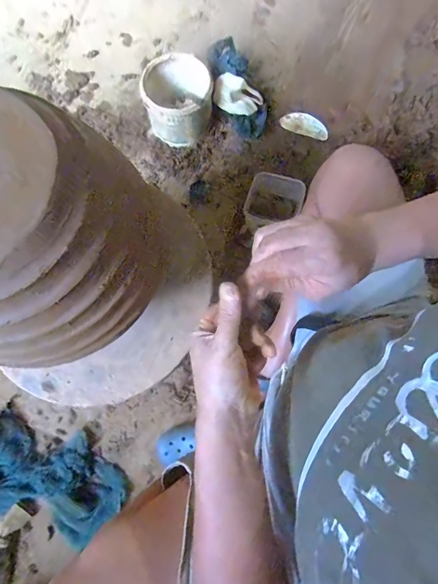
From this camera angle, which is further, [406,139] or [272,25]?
[272,25]

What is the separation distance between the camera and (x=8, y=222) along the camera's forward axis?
0.851 ft

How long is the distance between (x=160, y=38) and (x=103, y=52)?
18.4 centimetres

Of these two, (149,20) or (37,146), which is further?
(149,20)

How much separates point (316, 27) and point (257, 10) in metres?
0.213

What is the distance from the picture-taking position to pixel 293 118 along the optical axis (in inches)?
36.45

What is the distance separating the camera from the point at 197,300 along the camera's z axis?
0.554 m

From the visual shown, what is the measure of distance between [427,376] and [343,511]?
0.105 meters

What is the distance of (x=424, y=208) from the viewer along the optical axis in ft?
1.208

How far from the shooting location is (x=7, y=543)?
0.694m

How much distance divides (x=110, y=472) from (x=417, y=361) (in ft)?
2.385

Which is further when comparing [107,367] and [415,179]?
[415,179]

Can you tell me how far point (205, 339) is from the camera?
13.37 inches

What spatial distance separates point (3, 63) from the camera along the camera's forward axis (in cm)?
101.4

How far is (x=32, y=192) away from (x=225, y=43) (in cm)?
85.0

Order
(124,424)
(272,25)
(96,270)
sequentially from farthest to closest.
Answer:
(272,25)
(124,424)
(96,270)

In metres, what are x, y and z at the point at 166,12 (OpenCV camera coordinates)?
(-0.161, -0.857, 1.023)

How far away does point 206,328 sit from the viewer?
356mm

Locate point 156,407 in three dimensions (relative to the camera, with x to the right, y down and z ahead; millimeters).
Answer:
(-148, 271, 786)

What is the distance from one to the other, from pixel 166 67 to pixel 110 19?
31.8 cm

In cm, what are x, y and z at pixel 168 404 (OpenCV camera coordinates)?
(-11.9, 26.5, 78.4)

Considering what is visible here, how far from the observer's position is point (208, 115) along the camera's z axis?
0.903 meters

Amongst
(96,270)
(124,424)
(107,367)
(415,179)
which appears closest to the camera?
(96,270)
